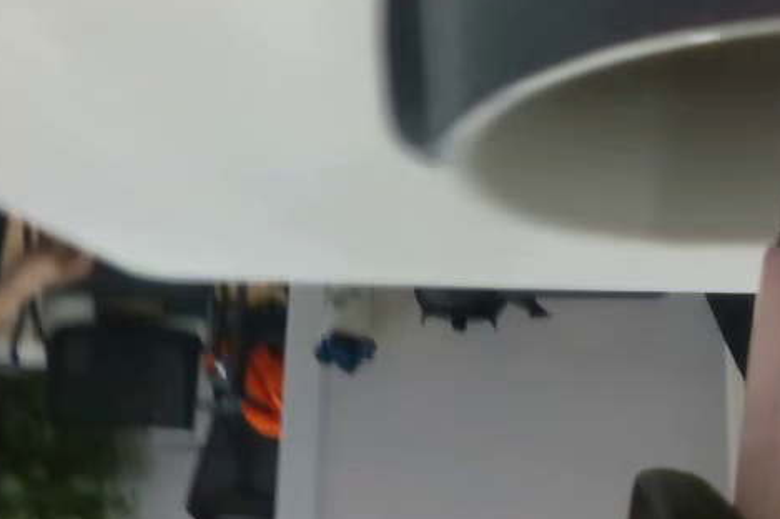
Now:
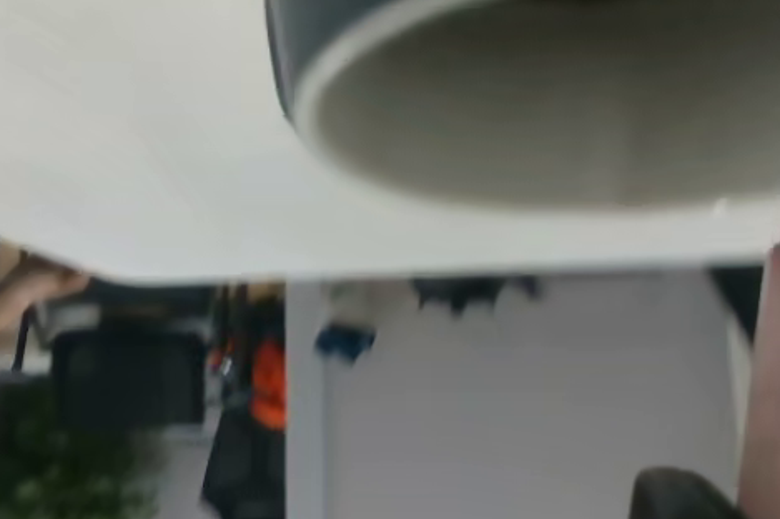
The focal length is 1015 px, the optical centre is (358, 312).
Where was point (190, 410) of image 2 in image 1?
[182, 411]
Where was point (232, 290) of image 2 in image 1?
[232, 290]
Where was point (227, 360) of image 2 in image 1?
[219, 362]
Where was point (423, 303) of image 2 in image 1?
[425, 317]
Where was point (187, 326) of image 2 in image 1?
[183, 325]
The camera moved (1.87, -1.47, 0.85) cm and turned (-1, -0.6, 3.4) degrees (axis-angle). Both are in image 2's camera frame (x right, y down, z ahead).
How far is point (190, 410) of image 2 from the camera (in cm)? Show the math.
In image 1: (182, 411)
Lens distortion: small
Without the rotation = (182, 411) rotated by (1, 0.6, -3.4) degrees = (199, 403)
Parallax in x = 199 - 190 = 9 px, too small to triangulate
Depth by eye ~ 285.8 cm
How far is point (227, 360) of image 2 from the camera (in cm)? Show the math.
In image 1: (219, 362)
Lens distortion: small
Without the rotation = (219, 362) rotated by (1, 0.6, -3.4) degrees = (233, 352)
Parallax in y = 352 - 360 = -8 px, too small to triangulate
Depth by eye ~ 288.5 cm
